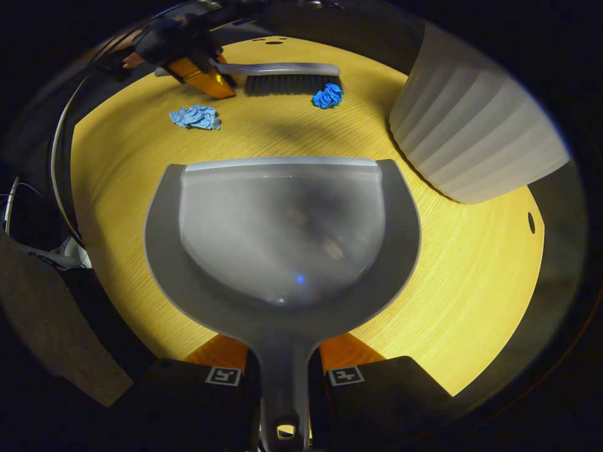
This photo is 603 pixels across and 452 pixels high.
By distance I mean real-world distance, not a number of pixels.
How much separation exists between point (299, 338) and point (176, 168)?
7.15 inches

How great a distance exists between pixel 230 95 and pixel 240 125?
7.5 centimetres

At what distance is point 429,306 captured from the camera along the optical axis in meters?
0.149

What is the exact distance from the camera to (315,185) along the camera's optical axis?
6.41 inches

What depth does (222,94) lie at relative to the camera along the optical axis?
19.3cm

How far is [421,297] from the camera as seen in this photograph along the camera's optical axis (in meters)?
0.152

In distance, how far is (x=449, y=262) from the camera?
0.523 feet

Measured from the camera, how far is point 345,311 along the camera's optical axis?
0.392ft

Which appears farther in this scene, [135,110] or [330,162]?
[135,110]

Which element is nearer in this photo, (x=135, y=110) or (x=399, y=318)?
(x=399, y=318)

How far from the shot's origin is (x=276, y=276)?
14.5 centimetres

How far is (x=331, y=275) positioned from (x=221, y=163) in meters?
0.140

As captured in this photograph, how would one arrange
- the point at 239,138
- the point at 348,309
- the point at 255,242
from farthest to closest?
the point at 239,138, the point at 255,242, the point at 348,309

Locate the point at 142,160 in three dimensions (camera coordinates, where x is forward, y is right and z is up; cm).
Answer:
(18.4, -20.0, 9.9)

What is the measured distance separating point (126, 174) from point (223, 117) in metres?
0.153

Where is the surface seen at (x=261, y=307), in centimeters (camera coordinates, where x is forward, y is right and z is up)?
(13.3, -2.8, -6.8)

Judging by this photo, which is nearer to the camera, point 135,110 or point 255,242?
point 255,242

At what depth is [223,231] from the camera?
0.497 ft

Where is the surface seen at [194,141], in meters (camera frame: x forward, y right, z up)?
(0.190, -0.121, 0.113)

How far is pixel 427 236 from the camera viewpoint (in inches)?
6.60

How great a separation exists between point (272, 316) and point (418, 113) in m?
0.223

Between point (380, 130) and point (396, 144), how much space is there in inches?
1.04

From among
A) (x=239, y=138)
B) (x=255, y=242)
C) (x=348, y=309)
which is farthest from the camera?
(x=239, y=138)
